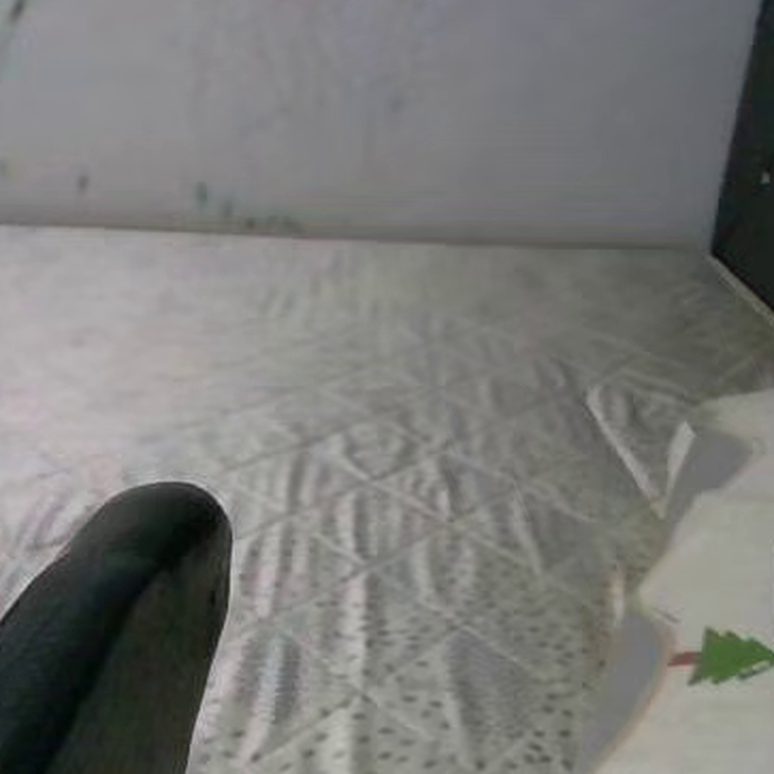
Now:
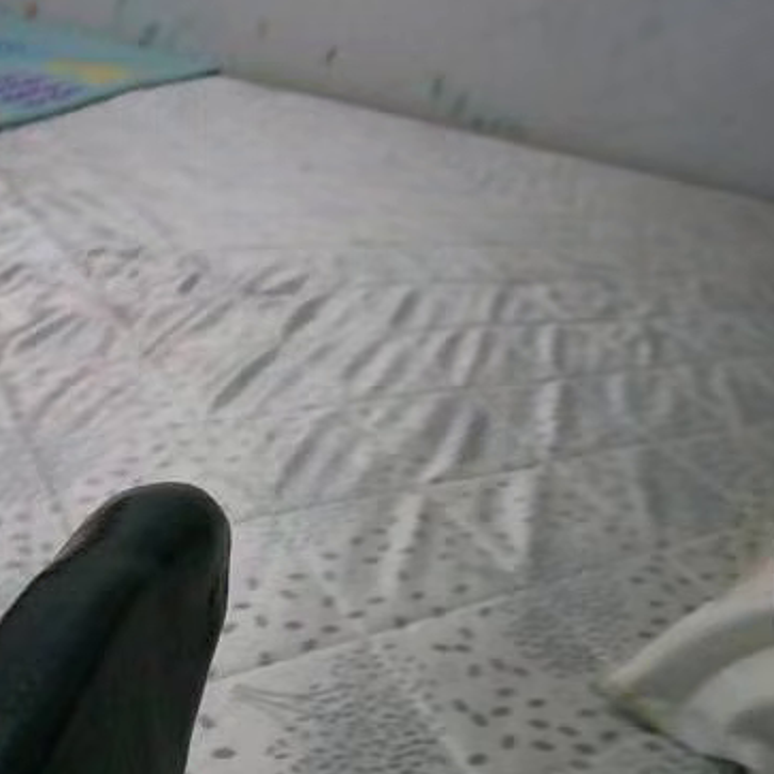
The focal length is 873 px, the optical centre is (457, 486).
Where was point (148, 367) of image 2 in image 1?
out of view
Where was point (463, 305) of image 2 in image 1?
[261, 496]
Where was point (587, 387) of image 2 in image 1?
[392, 571]
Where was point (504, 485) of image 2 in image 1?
[322, 738]
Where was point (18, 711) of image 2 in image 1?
on the gripper
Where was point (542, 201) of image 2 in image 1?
[327, 314]
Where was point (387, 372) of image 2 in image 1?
hidden
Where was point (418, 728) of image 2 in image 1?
out of view
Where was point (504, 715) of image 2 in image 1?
out of view
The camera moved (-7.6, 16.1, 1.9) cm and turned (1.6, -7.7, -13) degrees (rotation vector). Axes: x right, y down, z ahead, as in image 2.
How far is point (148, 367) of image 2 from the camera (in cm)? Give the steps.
Same point in image 1: out of view, so can't triangulate
Depth by eye ≈ 57.8 cm
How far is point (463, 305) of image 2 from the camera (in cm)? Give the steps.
Same point in image 1: (261, 496)
Lens distortion: small
Corrected for the turn = (261, 496) rotated by (-1.6, 7.7, 13) degrees = (380, 489)
Shift in y = 489 - 305 = 184 px
Pixels from centre = 489 - 486 = 3 px
Depth = (focal length * move down - pixels from centre * move ahead) / shift = (873 * 16.1 - 3 * 1.9) / 184 = (14055.3 - 5.7) / 184 = 14049.6 / 184 = 76.4 cm
